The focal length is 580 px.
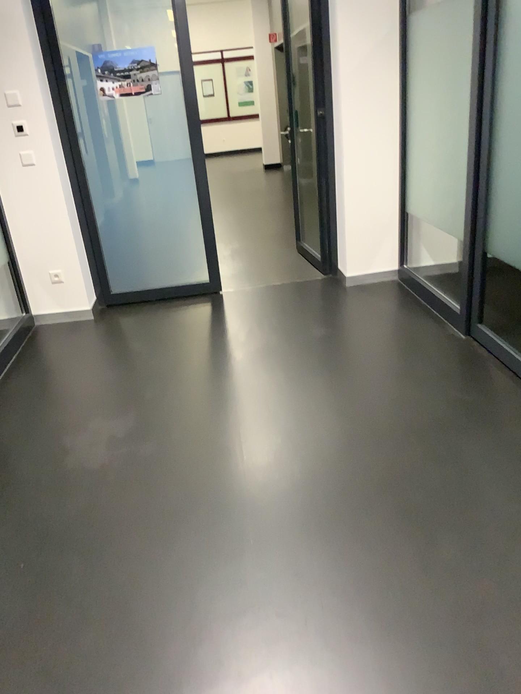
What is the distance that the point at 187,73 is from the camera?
3.92m

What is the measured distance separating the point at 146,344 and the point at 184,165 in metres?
1.40

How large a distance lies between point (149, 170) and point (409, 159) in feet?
6.10

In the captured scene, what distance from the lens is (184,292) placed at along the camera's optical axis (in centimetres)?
445

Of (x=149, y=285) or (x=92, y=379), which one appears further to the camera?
(x=149, y=285)

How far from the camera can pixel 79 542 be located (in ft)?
6.72

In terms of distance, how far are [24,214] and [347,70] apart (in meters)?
2.36

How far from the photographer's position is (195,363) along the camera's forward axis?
3.31 m

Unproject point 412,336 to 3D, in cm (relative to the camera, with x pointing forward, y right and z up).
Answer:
(341, 91, 2)

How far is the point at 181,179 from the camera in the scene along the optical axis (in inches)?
165

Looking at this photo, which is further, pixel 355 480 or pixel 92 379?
pixel 92 379

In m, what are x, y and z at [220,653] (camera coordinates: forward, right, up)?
(1.59, -0.11, -0.87)

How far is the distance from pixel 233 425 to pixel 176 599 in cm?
99

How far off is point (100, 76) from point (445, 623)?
376 cm

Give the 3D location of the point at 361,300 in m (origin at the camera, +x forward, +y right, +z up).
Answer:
(4.02, 0.71, 0.27)

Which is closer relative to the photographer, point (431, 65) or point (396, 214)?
point (431, 65)

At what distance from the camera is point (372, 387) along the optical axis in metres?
2.88

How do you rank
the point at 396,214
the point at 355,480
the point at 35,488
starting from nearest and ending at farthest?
the point at 355,480
the point at 35,488
the point at 396,214

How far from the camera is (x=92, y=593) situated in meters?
1.82

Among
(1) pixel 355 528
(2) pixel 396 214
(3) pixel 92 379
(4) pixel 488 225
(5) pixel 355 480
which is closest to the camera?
(1) pixel 355 528

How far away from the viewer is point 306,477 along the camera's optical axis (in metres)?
2.26

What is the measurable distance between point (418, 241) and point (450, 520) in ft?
9.00

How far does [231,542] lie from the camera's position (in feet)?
6.46
